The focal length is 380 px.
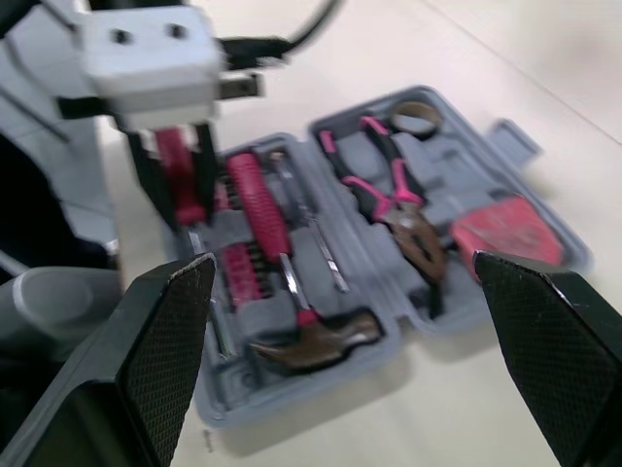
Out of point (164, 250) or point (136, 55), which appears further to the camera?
point (164, 250)

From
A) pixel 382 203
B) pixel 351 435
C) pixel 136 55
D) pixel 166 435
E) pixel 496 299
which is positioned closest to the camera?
pixel 166 435

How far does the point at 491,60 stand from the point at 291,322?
12.83 inches

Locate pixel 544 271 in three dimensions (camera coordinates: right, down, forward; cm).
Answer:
(4.7, 0.7, 7.6)

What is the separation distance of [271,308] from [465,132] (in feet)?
0.669

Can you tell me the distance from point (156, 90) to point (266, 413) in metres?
0.167

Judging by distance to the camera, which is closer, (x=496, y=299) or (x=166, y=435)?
(x=166, y=435)

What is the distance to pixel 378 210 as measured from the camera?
267 mm

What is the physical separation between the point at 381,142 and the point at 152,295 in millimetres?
263

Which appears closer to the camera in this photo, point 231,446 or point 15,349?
point 231,446

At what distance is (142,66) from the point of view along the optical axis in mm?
141

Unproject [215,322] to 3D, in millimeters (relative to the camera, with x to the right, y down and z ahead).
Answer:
(-61, 54, 240)

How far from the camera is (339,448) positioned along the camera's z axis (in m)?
0.202

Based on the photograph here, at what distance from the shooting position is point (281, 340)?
0.232 m

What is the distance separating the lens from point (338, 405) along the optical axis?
8.46 inches

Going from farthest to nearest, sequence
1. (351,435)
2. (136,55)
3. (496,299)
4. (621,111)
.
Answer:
(621,111)
(351,435)
(136,55)
(496,299)

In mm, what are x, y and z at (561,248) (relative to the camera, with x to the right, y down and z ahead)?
(156, 8, 234)

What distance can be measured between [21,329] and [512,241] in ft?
1.297

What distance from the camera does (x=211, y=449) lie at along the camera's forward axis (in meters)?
0.208

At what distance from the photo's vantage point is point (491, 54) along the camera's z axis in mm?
375

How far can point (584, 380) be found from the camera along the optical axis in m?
0.062

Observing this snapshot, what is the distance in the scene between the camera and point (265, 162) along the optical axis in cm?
31.3
